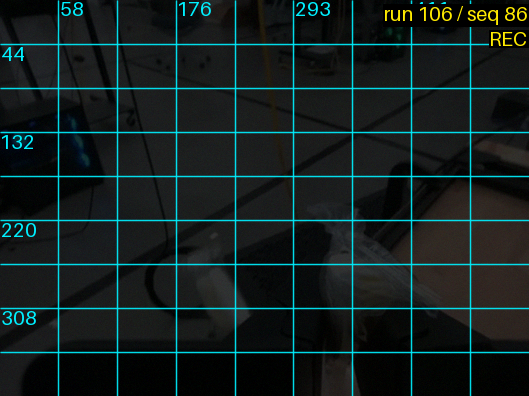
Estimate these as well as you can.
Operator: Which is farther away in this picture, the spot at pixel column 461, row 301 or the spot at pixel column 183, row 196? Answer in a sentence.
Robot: Of the spot at pixel column 461, row 301 and the spot at pixel column 183, row 196, the one farther from the camera is the spot at pixel column 183, row 196.
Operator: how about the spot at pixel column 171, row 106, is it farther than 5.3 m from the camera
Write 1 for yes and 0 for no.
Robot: 0
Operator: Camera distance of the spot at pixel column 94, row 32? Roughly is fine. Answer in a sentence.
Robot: As far as I can tell, the spot at pixel column 94, row 32 is 2.8 m from the camera.
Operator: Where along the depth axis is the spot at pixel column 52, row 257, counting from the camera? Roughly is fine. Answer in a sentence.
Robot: The z-distance from the camera to the spot at pixel column 52, row 257 is 1.7 m.
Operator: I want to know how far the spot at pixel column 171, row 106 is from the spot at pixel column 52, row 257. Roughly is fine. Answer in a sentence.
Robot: In the real scene, the spot at pixel column 171, row 106 and the spot at pixel column 52, row 257 are separated by 1.9 m, point to point.
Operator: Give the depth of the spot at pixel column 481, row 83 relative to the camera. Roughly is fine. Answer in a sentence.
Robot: The estimated depth of the spot at pixel column 481, row 83 from the camera is 3.5 m.
